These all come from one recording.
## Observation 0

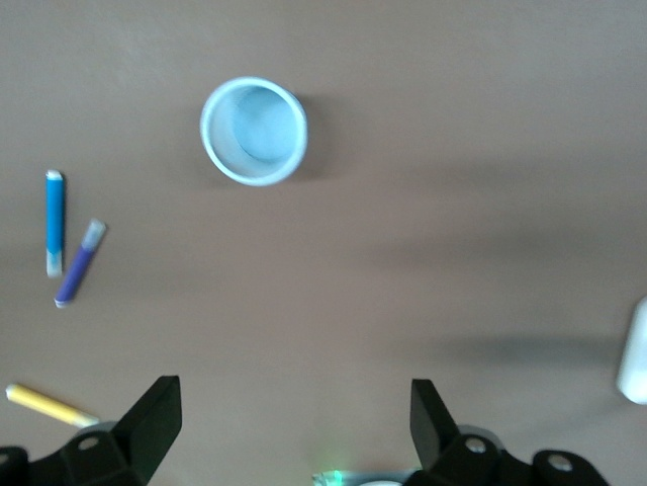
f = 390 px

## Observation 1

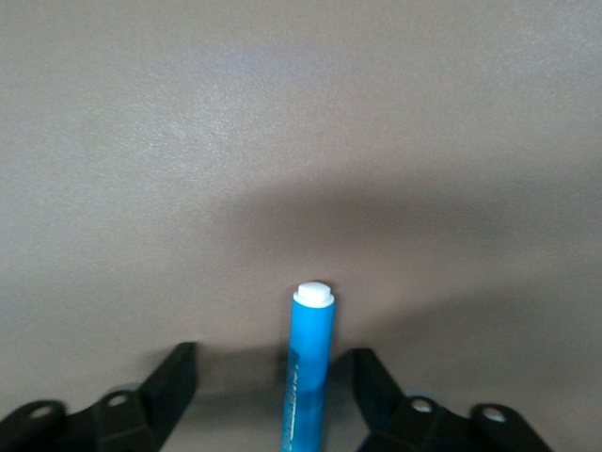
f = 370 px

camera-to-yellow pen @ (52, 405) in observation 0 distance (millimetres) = 567
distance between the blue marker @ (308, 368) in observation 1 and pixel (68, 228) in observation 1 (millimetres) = 110
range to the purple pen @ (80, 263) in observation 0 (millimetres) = 486
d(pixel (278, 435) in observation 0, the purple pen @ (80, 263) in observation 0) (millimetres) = 373
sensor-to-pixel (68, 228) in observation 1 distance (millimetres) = 144
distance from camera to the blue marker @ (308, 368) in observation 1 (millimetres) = 138
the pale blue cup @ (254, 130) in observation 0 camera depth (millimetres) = 429
